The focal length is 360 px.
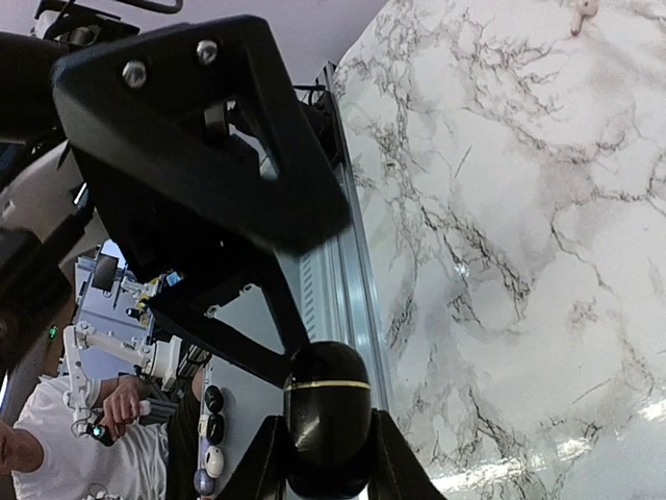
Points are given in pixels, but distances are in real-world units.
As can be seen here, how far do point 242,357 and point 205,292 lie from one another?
3.4 centimetres

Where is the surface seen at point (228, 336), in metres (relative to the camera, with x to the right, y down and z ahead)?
(-0.039, 0.036, 0.138)

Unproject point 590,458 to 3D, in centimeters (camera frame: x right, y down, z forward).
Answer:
(12.3, 9.7, 11.4)

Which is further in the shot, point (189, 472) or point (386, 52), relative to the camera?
point (189, 472)

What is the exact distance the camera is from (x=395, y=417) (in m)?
0.23

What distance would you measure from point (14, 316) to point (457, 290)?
0.24m

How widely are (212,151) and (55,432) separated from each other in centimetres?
103.4

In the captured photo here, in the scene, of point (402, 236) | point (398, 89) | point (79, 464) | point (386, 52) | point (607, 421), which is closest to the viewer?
point (607, 421)

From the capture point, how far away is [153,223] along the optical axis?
0.409 feet

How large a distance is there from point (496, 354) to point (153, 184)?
0.19 meters

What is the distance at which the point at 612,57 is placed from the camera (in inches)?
5.99

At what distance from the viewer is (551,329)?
159 mm

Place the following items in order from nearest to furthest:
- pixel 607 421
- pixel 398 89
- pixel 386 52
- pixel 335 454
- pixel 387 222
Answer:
pixel 335 454, pixel 607 421, pixel 387 222, pixel 398 89, pixel 386 52

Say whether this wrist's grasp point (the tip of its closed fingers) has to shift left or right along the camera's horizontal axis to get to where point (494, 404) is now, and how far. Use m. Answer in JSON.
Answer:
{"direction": "right", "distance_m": 0.094}

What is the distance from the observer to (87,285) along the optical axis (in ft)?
10.11

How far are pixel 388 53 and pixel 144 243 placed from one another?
1.378 feet

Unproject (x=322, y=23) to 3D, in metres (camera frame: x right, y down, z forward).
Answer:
(-0.004, -0.411, 0.571)

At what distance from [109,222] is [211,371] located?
64.0cm

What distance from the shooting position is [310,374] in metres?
0.08

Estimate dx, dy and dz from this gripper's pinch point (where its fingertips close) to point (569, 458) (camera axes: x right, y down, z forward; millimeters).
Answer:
(116, 48, 29)

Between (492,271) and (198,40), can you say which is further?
(492,271)

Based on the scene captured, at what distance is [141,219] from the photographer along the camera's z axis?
0.12m

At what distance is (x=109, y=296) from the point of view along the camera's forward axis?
3150mm

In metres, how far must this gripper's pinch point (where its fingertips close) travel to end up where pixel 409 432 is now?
0.15

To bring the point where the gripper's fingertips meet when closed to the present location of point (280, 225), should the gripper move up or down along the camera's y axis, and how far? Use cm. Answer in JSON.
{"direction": "up", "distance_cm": 5.6}

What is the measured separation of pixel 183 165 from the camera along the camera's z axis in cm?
6.9

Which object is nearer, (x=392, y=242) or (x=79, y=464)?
(x=392, y=242)
